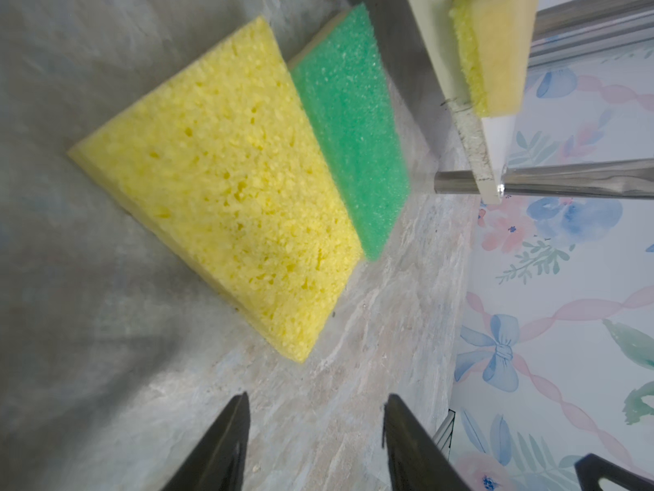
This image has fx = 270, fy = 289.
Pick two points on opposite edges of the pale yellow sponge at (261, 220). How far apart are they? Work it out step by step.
Actual size: about 11.8 cm
Opposite edges: (164, 83), (328, 315)
Size in pixels = sqrt((328 - 164)^2 + (315 - 83)^2) = 284 px
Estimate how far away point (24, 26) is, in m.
0.067
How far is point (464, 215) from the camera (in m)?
0.463
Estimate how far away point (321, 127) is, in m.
0.126
